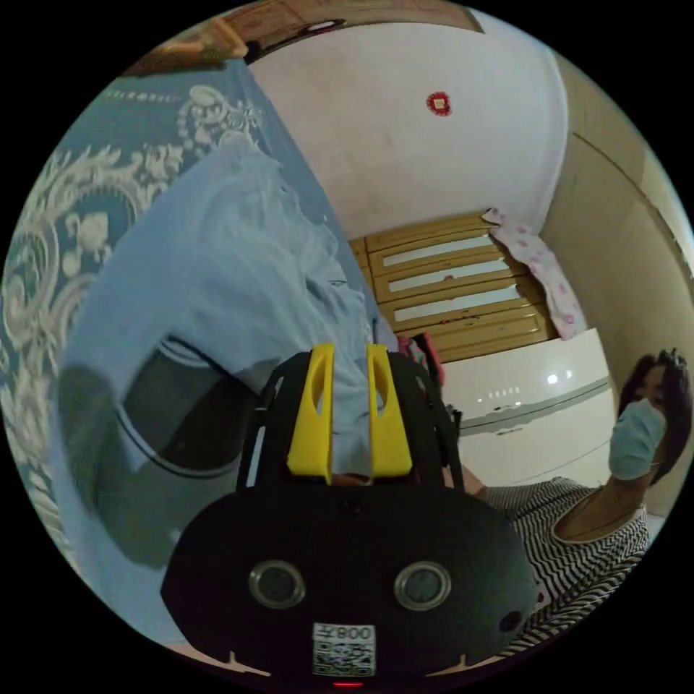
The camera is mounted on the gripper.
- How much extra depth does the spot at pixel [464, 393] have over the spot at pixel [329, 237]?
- 1.0 metres.
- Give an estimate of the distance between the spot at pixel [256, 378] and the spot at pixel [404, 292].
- 2.1 metres.
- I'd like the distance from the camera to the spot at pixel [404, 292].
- 2.1 metres.
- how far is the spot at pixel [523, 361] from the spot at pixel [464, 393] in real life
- 0.6 metres.
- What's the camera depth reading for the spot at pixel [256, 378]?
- 0.2 metres.
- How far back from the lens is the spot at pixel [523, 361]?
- 1.4 metres.
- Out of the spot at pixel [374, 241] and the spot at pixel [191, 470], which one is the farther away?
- The spot at pixel [374, 241].
